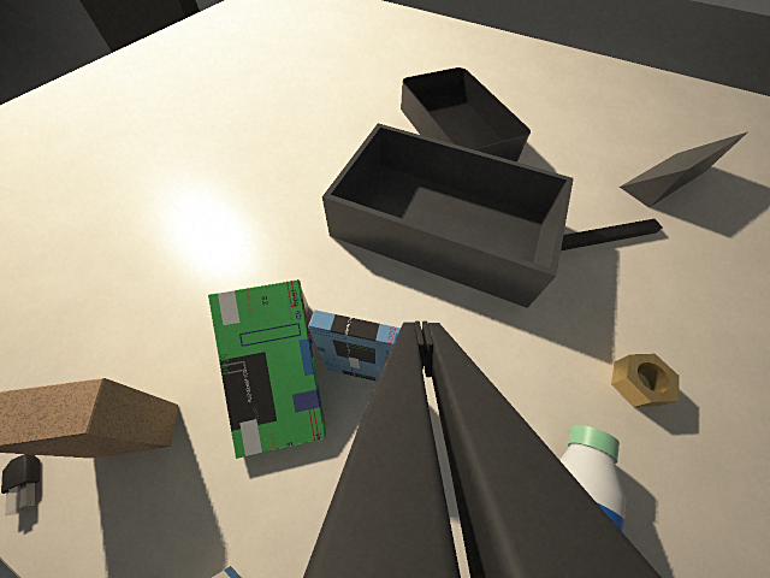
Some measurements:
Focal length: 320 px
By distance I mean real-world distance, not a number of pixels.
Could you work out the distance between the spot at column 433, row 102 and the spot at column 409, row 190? about 0.203 m
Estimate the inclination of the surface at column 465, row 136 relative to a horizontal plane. about 0°
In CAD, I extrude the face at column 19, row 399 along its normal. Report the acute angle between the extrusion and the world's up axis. about 0°
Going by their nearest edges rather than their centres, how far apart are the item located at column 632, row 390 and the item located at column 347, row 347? about 0.183 m
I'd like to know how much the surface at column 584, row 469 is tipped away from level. about 41°
